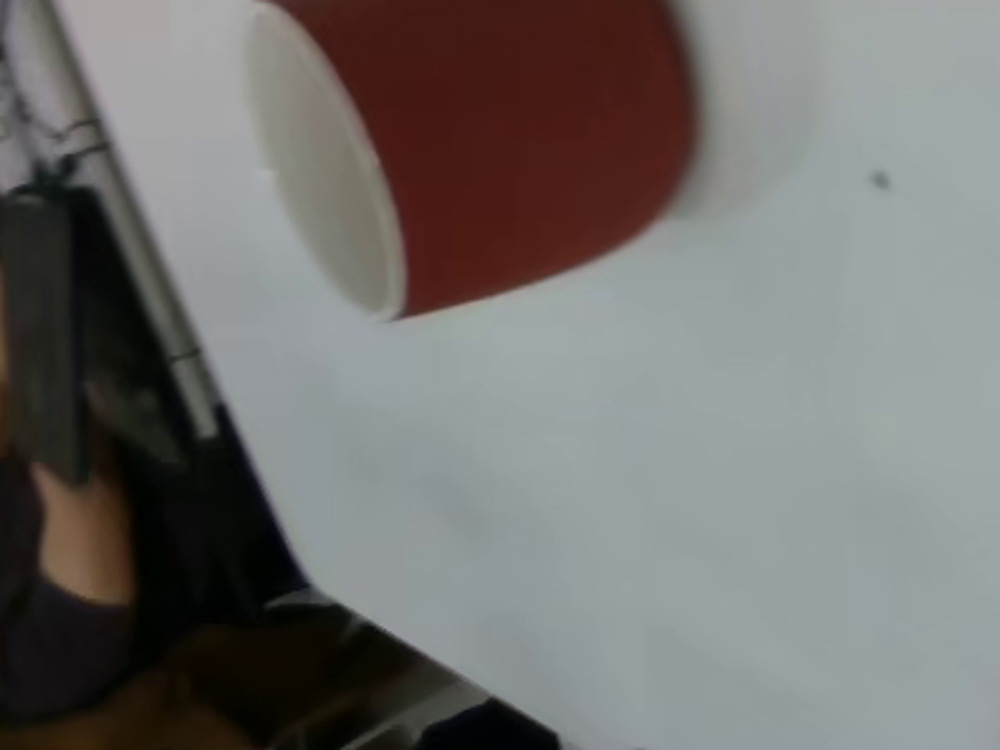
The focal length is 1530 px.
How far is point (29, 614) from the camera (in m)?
1.988
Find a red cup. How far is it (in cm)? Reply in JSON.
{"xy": [473, 107], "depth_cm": 34.4}
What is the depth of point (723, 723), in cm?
54.0
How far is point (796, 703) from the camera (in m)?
0.486
